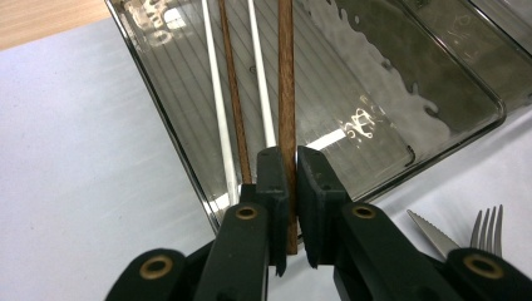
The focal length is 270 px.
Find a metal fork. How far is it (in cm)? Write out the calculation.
Location: (484, 241)
Edge pixels: (473, 229), (501, 230)
Apparent size = sqrt((501 - 473)^2 + (230 - 229)^2) = 28 px
Actual size ≈ 2.0 cm
Depth = focal length * actual size / apparent size = 270 * 2.0 / 28 = 19.3 cm
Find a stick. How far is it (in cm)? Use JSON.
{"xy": [231, 74], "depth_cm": 22.0}
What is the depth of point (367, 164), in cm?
20.2
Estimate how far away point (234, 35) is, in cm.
23.8
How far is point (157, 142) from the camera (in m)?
0.203
